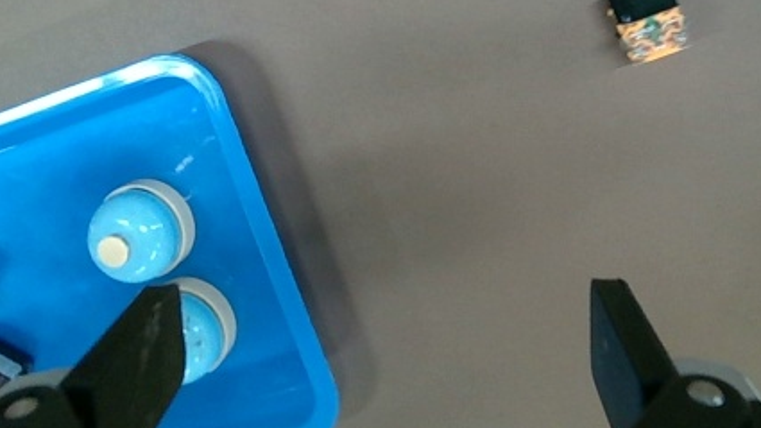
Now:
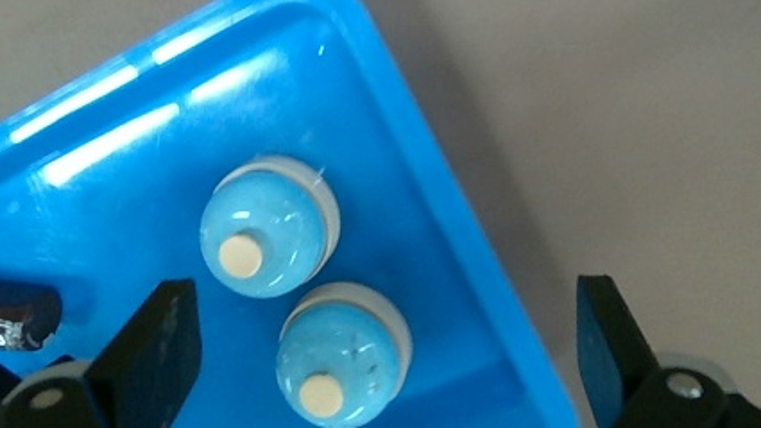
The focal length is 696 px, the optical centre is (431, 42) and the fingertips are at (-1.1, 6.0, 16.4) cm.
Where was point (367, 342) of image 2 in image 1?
[199, 324]
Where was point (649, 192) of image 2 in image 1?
[414, 245]
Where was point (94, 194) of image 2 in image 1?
[13, 187]
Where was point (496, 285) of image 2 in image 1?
[290, 296]
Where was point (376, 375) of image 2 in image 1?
[201, 348]
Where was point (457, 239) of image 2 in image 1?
[270, 263]
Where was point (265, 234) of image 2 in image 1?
[133, 238]
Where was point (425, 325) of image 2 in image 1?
[246, 317]
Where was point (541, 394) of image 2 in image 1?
[315, 378]
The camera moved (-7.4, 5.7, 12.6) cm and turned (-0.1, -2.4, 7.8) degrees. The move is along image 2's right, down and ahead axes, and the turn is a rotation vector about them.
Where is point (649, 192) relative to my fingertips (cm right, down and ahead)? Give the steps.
In image 1: (414, 245)
Lens distortion: small
With the camera's turn undone = (414, 245) rotated by (0.1, 2.4, -7.8) degrees = (471, 242)
Shift in x = 471 - 649 = -178 px
Pixels from centre = 471 - 431 = 40 px
Depth = (focal length * move right - pixels from centre * move ahead) / shift = (696 * (-7.4) - 40 * 12.6) / (-178) = (-5150.4 - 504) / (-178) = -5654.4 / (-178) = 31.8 cm
Right of the camera = (x - centre x) * depth / focal length = (649 - 431) * 31.8 / 696 = 10.0 cm
Down from the camera = (y - centre y) * depth / focal length = (192 - 42) * 31.8 / 696 = 6.9 cm
Offset = (right, down, depth) - fingertips = (10.0, 6.9, 31.8) - (-1.1, 6.0, 16.4) = (11.1, 0.9, 15.4) cm
Is that point where the fingertips would close? no
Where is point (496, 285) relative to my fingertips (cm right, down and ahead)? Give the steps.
In image 1: (290, 296)
Lens distortion: small
With the camera's turn undone = (290, 296) rotated by (0.1, 2.4, -7.8) degrees = (355, 308)
Shift in x = 355 - 496 = -141 px
Pixels from centre = 355 - 431 = -76 px
Depth = (focal length * move right - pixels from centre * move ahead) / shift = (696 * (-7.4) - (-76) * 12.6) / (-141) = (-5150.4 - (-957.6)) / (-141) = -4192.8 / (-141) = 29.7 cm
Right of the camera = (x - centre x) * depth / focal length = (496 - 431) * 29.7 / 696 = 2.8 cm
Down from the camera = (y - centre y) * depth / focal length = (285 - 42) * 29.7 / 696 = 10.4 cm
Offset = (right, down, depth) - fingertips = (2.8, 10.4, 29.7) - (-1.1, 6.0, 16.4) = (3.9, 4.4, 13.3) cm
Is that point where the fingertips would close? no
